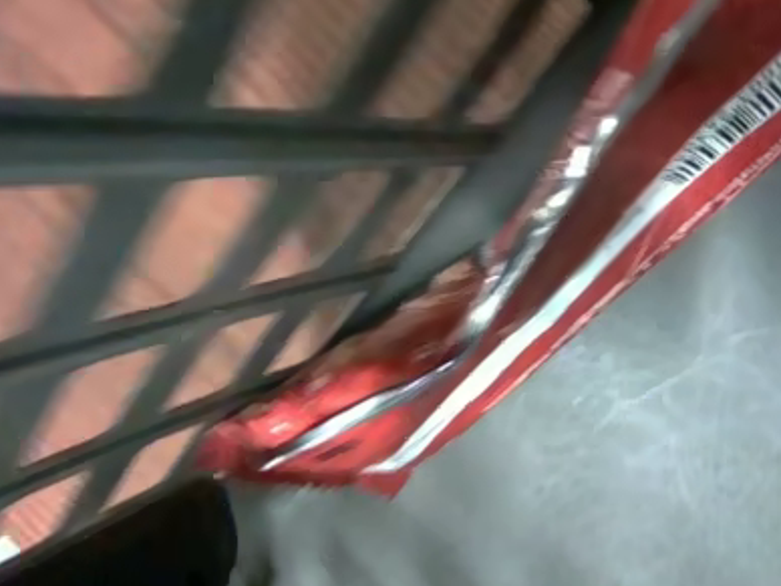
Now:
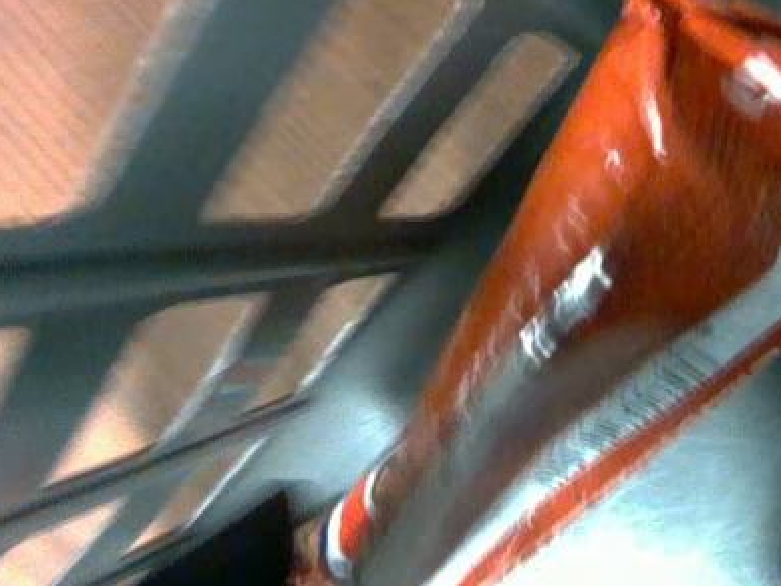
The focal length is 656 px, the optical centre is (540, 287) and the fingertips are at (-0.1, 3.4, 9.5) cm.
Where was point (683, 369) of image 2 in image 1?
out of view
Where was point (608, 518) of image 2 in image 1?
[723, 230]
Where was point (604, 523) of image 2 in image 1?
[726, 234]
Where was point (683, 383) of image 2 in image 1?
out of view
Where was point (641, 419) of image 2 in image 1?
[771, 109]
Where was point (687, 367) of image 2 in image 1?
out of view
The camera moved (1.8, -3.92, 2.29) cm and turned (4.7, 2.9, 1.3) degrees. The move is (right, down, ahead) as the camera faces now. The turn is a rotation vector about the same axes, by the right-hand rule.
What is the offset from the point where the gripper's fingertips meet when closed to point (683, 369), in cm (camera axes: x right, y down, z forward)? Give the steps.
In image 1: out of view, so can't triangulate
Depth: about 8.3 cm
Right of the camera = (x - centre x) * depth / focal length = (683 - 540) * 8.3 / 656 = 1.8 cm
Down from the camera = (y - centre y) * depth / focal length = (369 - 287) * 8.3 / 656 = 1.0 cm
Offset = (right, down, depth) - fingertips = (1.8, 1.0, 8.3) - (-0.1, 3.4, 9.5) = (1.9, -2.4, -1.2) cm
Between the fingers? no
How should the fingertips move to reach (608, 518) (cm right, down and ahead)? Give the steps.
In image 1: (723, 230)
Lens distortion: small
Corrected for the turn = (723, 230) rotated by (-4.7, -2.9, -1.3) degrees = (686, 281)
Disparity in y = 281 - 518 = -237 px
Pixels from centre = 281 - 287 = -6 px
Depth = (focal length * move down - pixels from centre * move ahead) / disparity = (656 * (-3.92) - (-6) * 2.29) / (-237) = (-2571.52 - (-13.74)) / (-237) = -2557.78 / (-237) = 10.8 cm
Right of the camera = (x - centre x) * depth / focal length = (608 - 540) * 10.8 / 656 = 1.1 cm
Down from the camera = (y - centre y) * depth / focal length = (518 - 287) * 10.8 / 656 = 3.8 cm
Offset = (right, down, depth) - fingertips = (1.1, 3.8, 10.8) - (-0.1, 3.4, 9.5) = (1.2, 0.4, 1.3) cm
Between the fingers? maybe
